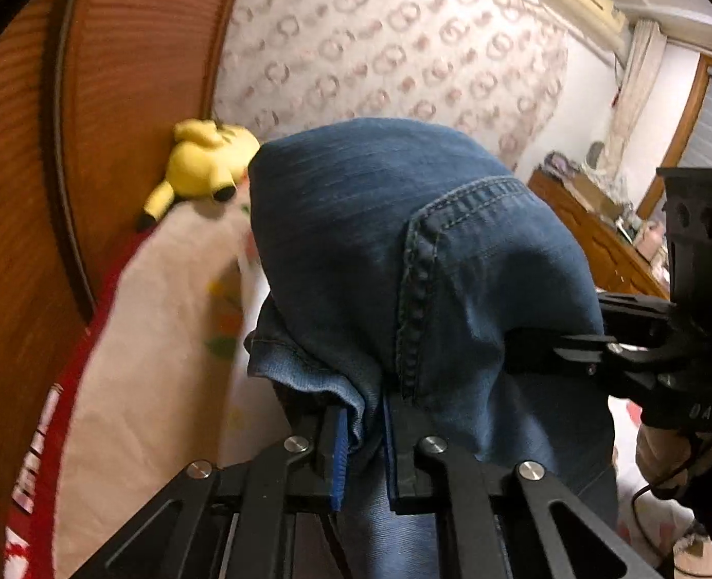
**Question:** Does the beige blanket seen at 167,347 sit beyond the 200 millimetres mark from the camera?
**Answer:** yep

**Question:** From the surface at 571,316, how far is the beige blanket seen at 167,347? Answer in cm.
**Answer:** Best guess: 48.7 centimetres.

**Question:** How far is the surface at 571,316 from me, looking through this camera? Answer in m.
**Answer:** Close to 0.106 metres.

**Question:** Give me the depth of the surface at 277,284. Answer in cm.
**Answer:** Roughly 10.9 centimetres.

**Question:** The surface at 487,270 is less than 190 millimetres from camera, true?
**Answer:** yep

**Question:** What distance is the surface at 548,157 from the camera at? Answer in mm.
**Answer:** 1844 millimetres or so.

